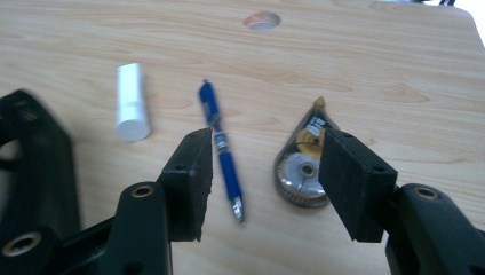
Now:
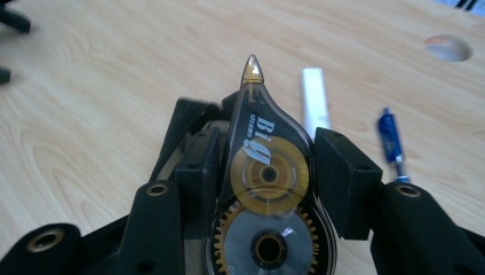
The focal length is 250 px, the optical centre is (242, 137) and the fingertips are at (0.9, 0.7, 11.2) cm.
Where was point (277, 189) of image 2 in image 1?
out of view
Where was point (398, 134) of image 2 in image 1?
[216, 99]
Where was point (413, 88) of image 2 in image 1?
[233, 58]
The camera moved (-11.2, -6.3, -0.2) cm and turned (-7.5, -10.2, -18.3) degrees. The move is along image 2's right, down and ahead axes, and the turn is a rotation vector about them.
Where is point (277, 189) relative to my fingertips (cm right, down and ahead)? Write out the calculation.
Same point in image 1: out of view, so can't triangulate
Depth ~ 9.0 cm
Right of the camera = (x - centre x) * depth / focal length = (277 - 242) * 9.0 / 250 = 1.3 cm
Down from the camera = (y - centre y) * depth / focal length = (189 - 137) * 9.0 / 250 = 1.9 cm
Offset = (right, down, depth) - fingertips = (1.3, 1.9, 9.0) - (0.9, 0.7, 11.2) = (0.4, 1.2, -2.2) cm
Between the fingers? yes
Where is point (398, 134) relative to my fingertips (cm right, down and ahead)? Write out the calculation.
Same point in image 1: (216, 99)
Lens distortion: small
With the camera's turn undone = (216, 99) rotated by (7.5, 10.2, 18.3) degrees = (279, 66)
Parallax in x = 279 - 398 = -119 px
Pixels from centre = 279 - 242 = 37 px
Depth = (focal length * move right - pixels from centre * move ahead) / parallax = (250 * (-11.2) - 37 * (-0.2)) / (-119) = (-2800 - (-7.4)) / (-119) = -2792.6 / (-119) = 23.5 cm
Right of the camera ~ 14.9 cm
Down from the camera ~ -0.2 cm
Offset = (right, down, depth) - fingertips = (14.9, -0.2, 23.5) - (0.9, 0.7, 11.2) = (14.0, -0.9, 12.3) cm
Between the fingers? no
